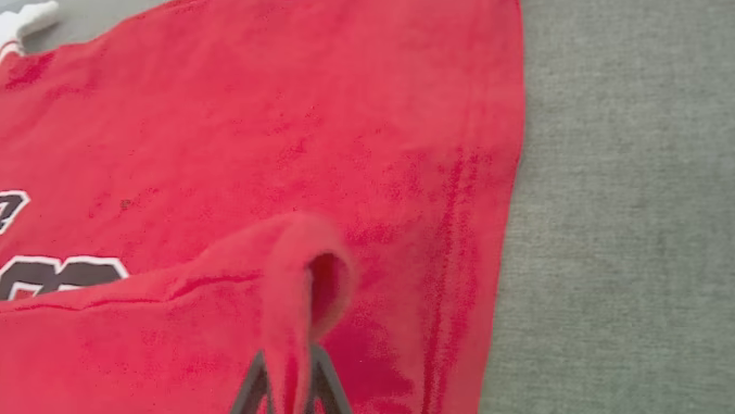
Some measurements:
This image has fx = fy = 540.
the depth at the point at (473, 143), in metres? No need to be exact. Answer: 0.20 metres
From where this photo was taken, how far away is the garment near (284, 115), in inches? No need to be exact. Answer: 9 inches
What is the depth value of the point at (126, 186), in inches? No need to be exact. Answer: 9 inches
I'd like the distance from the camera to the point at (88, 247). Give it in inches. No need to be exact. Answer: 8 inches
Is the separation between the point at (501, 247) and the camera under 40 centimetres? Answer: Yes
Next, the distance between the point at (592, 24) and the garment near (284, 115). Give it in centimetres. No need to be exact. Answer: 12 centimetres
